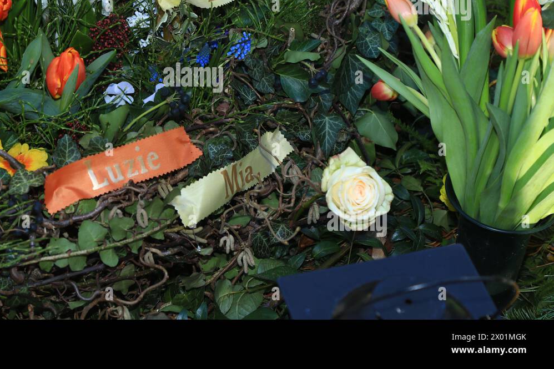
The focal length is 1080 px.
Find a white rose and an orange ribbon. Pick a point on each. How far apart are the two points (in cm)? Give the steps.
White rose: pixel (354, 191), depth ≈ 111.0 cm
Orange ribbon: pixel (119, 168), depth ≈ 113.3 cm
Difference in the image plane ≈ 24.4 cm
Depth difference = 113.3 - 111.0 = 2.3 cm
Distance = sqrt(difference in the image plane^2 + depth difference^2) = sqrt(24.4^2 + 2.3^2) = 24.5 cm
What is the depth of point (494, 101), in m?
1.141
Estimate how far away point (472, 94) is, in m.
1.127
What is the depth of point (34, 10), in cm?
128.4
